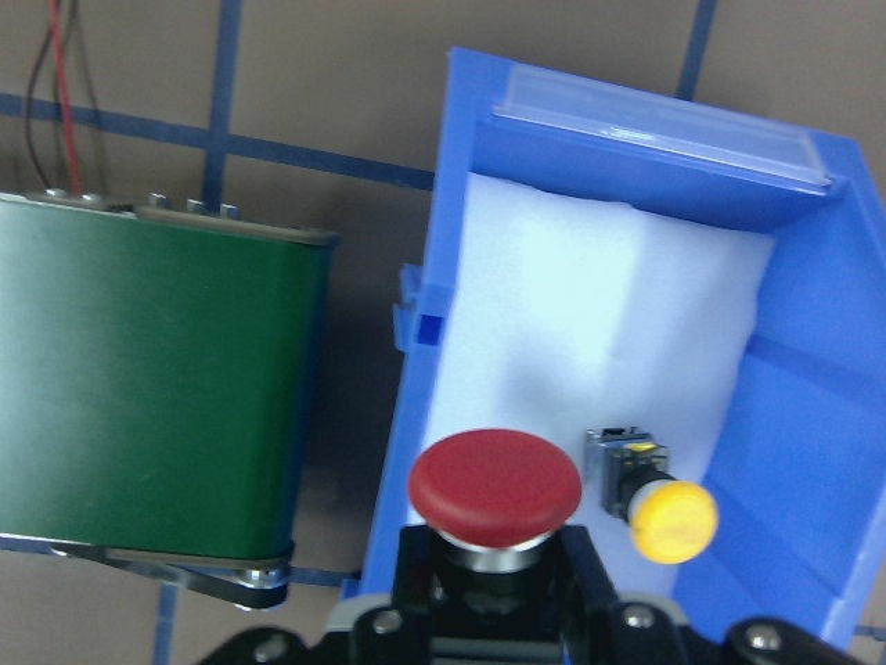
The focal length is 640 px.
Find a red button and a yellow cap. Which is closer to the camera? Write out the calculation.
Red button: pixel (496, 488), depth ≈ 15.0 cm
Yellow cap: pixel (674, 518), depth ≈ 27.5 cm
Depths: 15.0 < 27.5
Answer: red button
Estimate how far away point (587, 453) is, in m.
0.35
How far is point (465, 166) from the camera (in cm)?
24.6
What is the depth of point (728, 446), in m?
0.35
